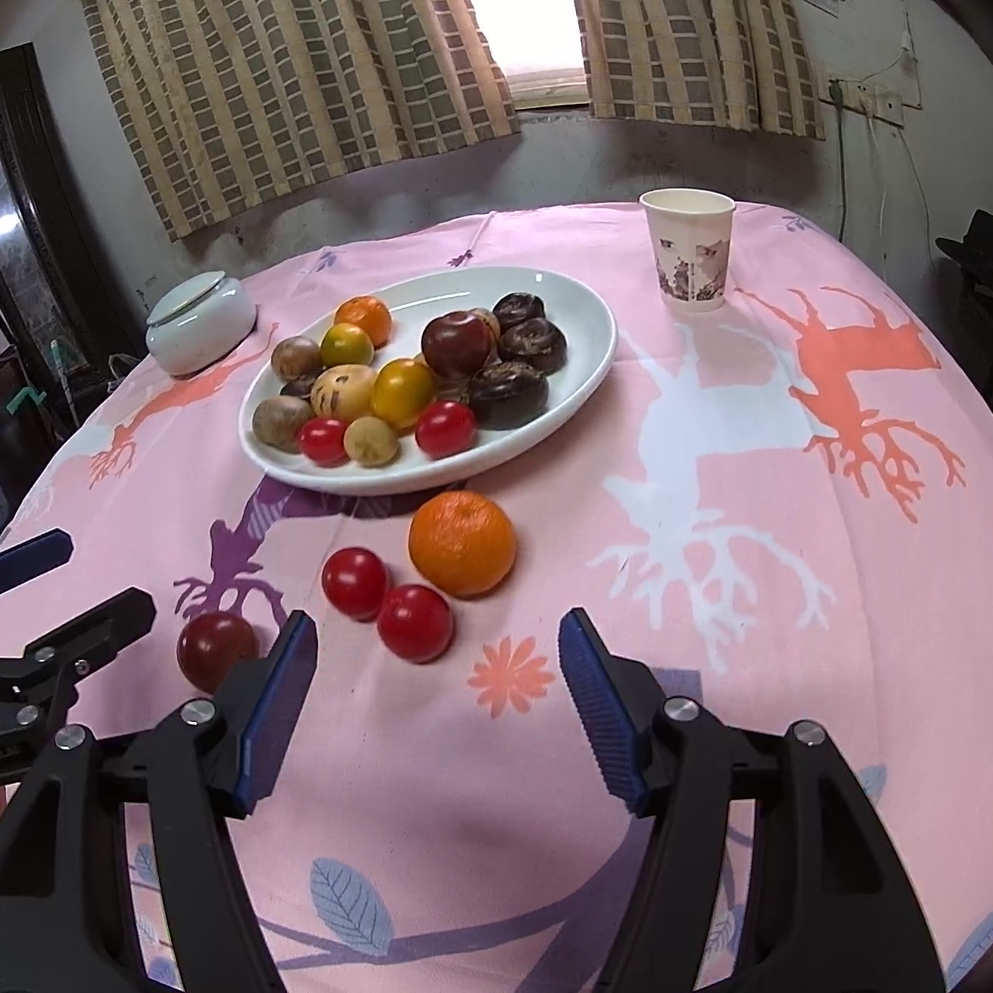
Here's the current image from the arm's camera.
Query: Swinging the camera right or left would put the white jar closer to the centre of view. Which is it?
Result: left
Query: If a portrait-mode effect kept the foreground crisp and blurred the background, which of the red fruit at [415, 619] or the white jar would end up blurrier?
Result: the white jar
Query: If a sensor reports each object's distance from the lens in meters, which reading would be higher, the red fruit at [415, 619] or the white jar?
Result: the white jar
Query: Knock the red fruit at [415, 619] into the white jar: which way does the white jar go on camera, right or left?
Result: left
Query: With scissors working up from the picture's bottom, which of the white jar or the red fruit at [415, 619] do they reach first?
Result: the red fruit
